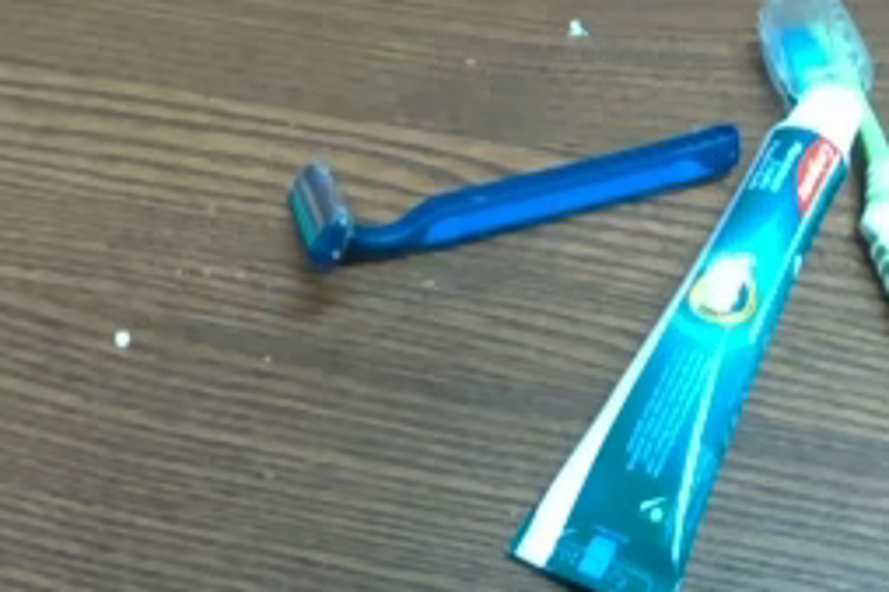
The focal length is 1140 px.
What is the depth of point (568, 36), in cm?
33.2
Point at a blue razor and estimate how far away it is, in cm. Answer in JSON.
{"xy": [519, 201], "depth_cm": 28.1}
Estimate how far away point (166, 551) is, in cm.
22.4
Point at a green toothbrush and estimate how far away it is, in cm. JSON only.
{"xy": [813, 43], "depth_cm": 31.1}
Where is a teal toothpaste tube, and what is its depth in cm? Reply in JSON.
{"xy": [610, 527], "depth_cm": 22.4}
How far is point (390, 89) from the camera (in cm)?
31.3
